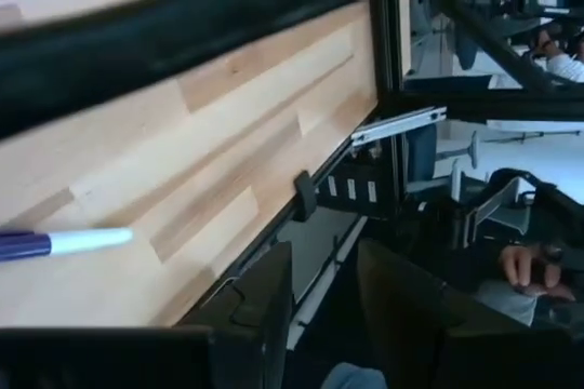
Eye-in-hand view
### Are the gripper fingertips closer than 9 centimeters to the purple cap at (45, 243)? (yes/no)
no

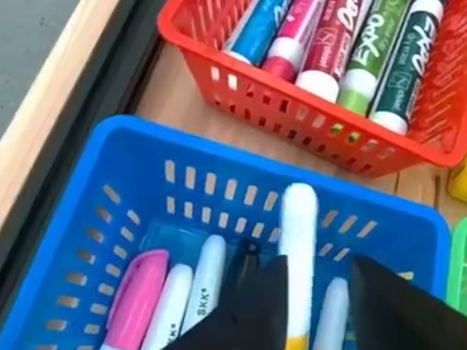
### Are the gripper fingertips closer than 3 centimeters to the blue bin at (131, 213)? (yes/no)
no

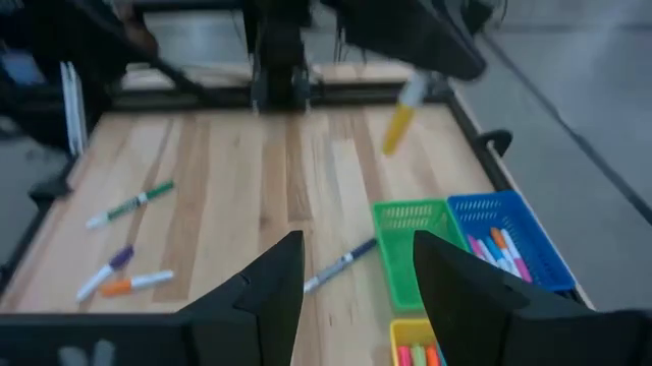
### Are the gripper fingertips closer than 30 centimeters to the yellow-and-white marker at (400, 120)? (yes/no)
yes

